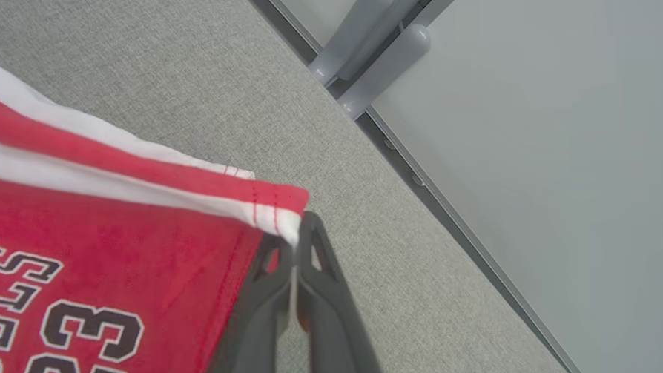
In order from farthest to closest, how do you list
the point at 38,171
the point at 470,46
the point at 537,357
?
the point at 470,46 > the point at 537,357 > the point at 38,171

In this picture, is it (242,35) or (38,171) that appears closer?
(38,171)

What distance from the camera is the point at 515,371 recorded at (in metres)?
0.246

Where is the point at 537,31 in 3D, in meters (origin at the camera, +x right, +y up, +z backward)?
(0.203, 0.154, -0.389)

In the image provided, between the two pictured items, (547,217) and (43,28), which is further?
(547,217)

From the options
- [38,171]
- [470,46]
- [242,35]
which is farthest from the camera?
[470,46]

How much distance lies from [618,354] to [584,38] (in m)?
0.469

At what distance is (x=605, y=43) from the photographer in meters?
0.357

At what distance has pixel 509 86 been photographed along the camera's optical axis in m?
0.442

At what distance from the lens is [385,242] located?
0.738 ft

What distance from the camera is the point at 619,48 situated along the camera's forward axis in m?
0.352

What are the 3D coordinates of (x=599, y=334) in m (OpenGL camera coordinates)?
(0.389, -0.217, -0.570)

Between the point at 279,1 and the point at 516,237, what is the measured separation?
1.652ft

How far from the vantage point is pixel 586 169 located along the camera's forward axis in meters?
0.441

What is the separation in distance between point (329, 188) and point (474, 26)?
0.317 meters

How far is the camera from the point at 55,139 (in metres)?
0.125

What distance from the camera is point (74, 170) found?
0.125 metres

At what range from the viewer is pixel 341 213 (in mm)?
214

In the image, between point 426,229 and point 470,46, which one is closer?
point 426,229

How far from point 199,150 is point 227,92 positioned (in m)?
0.042

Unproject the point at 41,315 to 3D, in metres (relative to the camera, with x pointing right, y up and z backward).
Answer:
(-0.098, -0.044, -0.111)

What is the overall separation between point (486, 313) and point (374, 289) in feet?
0.296

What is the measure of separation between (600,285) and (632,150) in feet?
0.708
